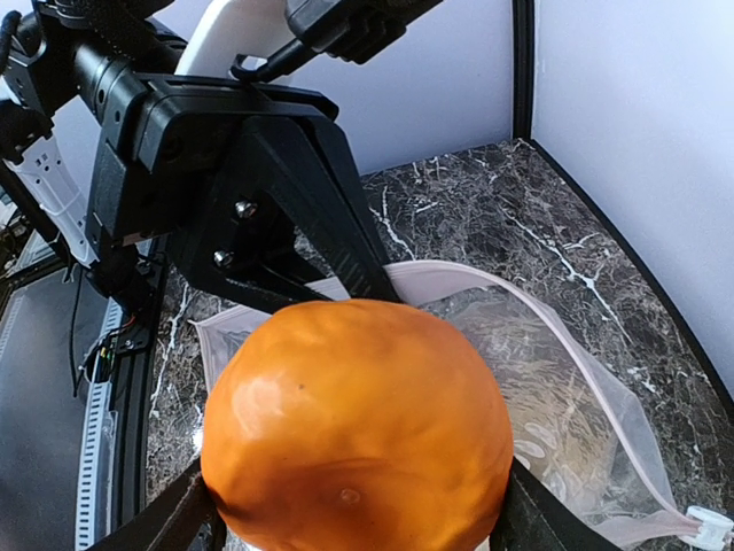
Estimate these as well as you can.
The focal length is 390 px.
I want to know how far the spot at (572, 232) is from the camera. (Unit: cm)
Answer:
51.7 centimetres
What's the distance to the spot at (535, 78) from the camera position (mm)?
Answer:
622 millimetres
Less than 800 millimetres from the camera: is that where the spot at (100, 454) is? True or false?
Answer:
true
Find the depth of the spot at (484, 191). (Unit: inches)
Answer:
24.0 inches
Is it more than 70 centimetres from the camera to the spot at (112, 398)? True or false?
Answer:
false
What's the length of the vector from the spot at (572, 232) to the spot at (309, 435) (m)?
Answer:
0.567 metres
